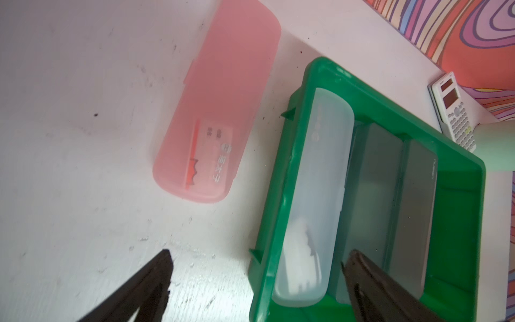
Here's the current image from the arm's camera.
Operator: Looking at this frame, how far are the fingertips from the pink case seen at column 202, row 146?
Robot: About 11.4 centimetres
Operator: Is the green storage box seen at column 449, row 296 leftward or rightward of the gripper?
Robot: Right
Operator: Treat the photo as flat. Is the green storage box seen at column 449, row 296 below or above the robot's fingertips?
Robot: Below
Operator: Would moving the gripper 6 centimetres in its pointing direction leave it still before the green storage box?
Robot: Yes
